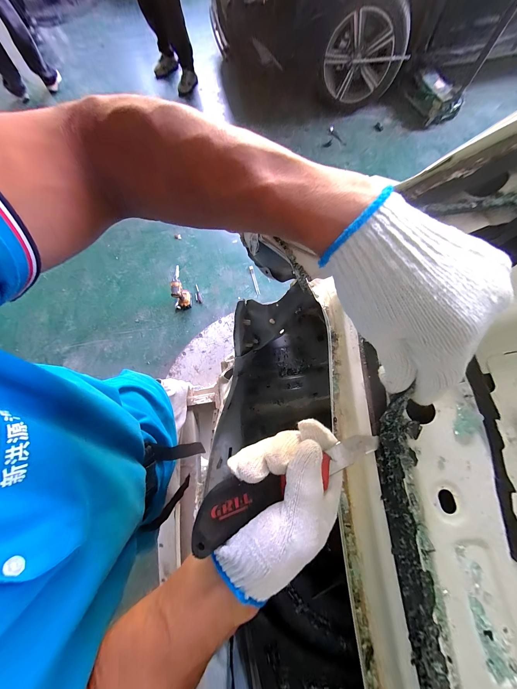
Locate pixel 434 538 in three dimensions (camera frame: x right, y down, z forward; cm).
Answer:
(13.9, 15.4, 18.5)

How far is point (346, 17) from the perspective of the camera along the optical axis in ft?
4.908

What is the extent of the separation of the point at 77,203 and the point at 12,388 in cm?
15.5

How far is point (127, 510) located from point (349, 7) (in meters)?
2.682

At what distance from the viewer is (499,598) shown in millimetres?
171

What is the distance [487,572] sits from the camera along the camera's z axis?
17.6 centimetres

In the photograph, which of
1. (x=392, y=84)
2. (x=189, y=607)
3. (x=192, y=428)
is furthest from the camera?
(x=392, y=84)

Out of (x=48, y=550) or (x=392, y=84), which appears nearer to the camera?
(x=48, y=550)

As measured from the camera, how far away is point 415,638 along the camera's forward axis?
162 mm

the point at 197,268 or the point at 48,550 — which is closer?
the point at 48,550

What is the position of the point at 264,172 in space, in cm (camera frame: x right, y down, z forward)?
(0.4, -10.9, 14.8)

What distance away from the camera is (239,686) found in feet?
1.849

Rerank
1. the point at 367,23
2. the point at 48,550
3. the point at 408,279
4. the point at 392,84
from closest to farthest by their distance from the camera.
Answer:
1. the point at 408,279
2. the point at 48,550
3. the point at 367,23
4. the point at 392,84

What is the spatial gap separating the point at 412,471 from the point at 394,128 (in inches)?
111.44

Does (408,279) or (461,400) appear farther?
(461,400)

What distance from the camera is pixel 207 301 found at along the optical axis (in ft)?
5.539

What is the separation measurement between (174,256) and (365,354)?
181.9cm

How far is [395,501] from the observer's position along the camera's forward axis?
183mm

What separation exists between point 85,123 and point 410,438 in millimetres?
351

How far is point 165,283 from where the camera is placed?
169.3 cm

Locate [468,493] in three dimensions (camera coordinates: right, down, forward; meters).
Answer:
(0.170, 0.121, 0.190)

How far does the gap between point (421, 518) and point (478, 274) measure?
0.190 m

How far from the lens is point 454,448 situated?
19.9cm
